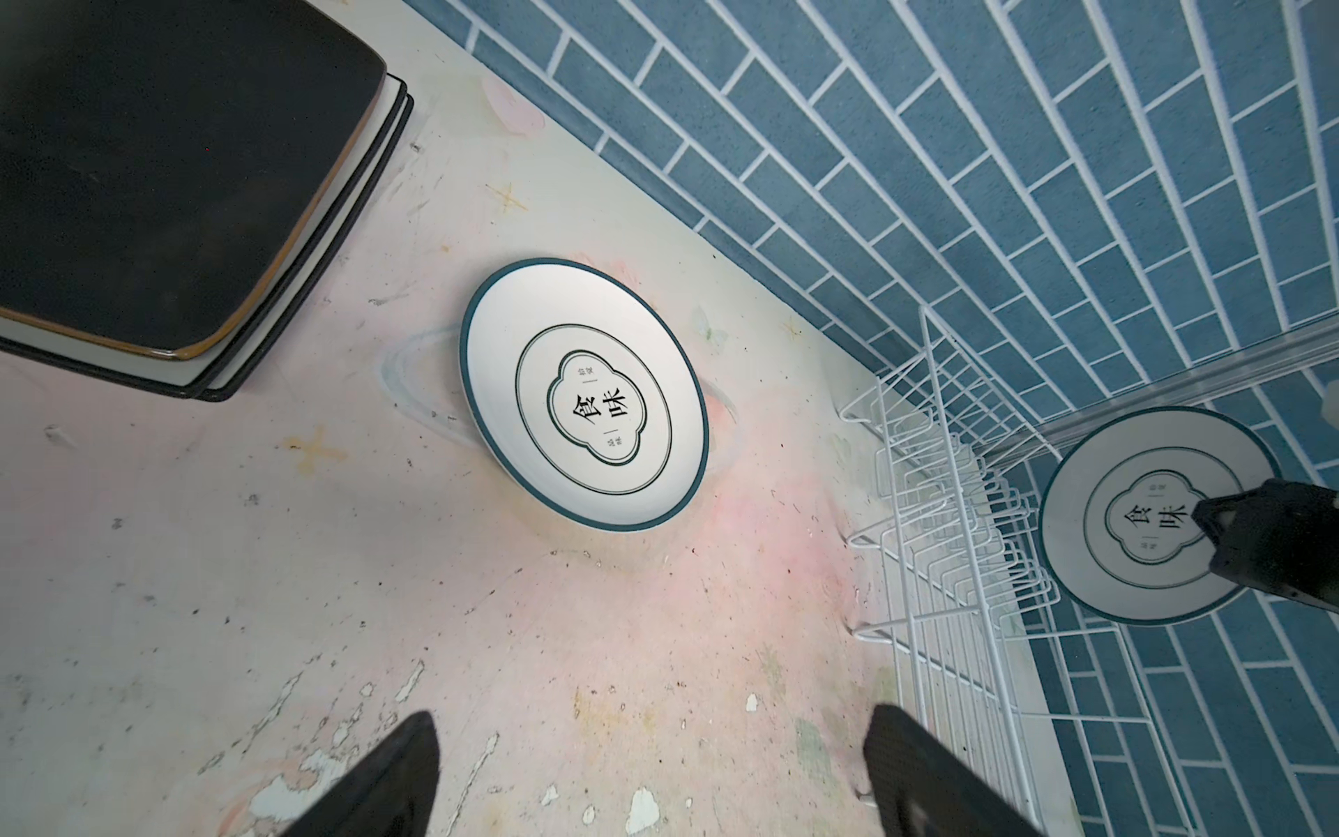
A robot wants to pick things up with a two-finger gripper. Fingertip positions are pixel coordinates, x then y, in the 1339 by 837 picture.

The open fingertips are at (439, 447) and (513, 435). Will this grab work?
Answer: Yes

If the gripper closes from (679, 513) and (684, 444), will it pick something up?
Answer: No

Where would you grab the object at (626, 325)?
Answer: [[654, 455], [707, 499]]

